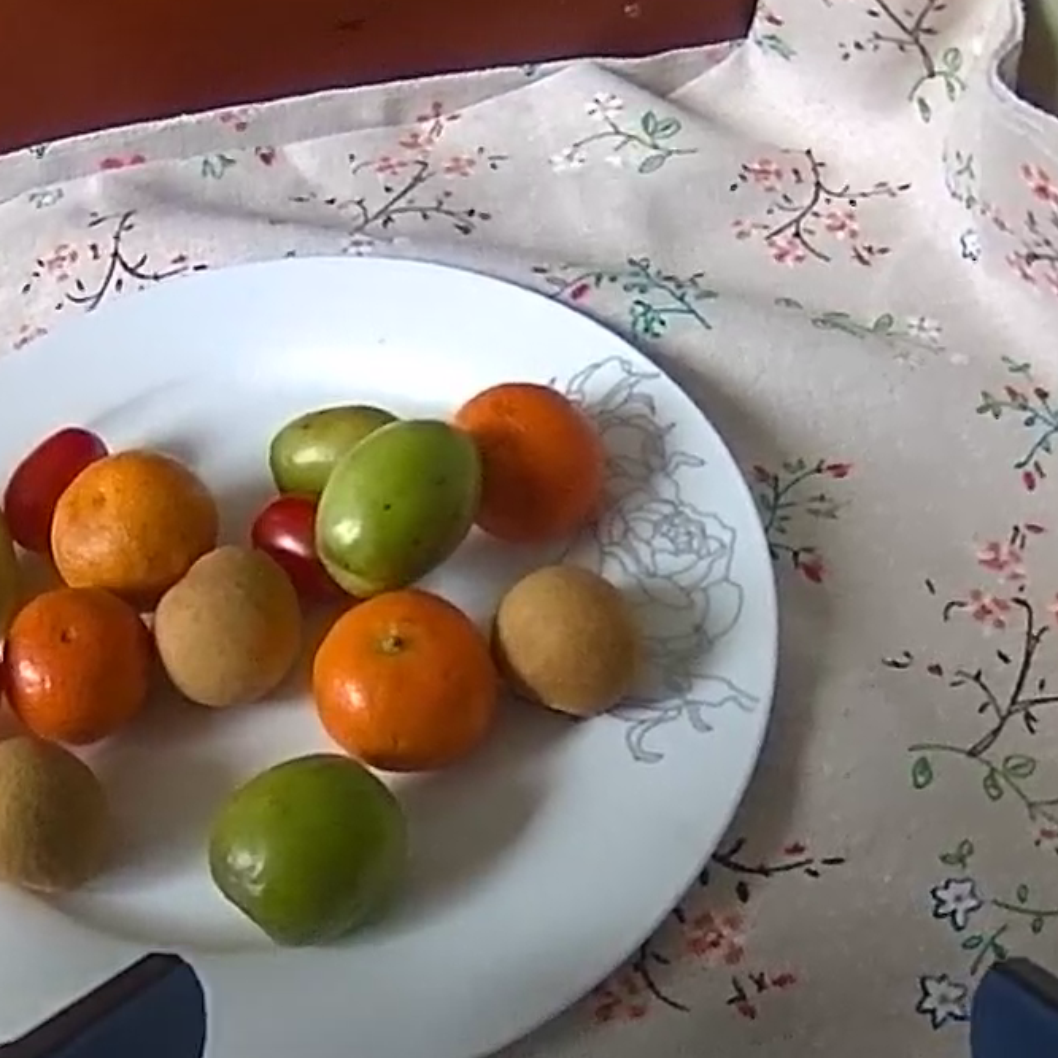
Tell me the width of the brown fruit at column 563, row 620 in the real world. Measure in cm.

I'd put it at 3 cm.

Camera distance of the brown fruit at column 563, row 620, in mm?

Roughly 208 mm.

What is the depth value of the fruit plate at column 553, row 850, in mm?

The fruit plate at column 553, row 850 sits about 205 mm away.

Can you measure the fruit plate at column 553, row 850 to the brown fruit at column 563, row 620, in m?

0.04 m or so.

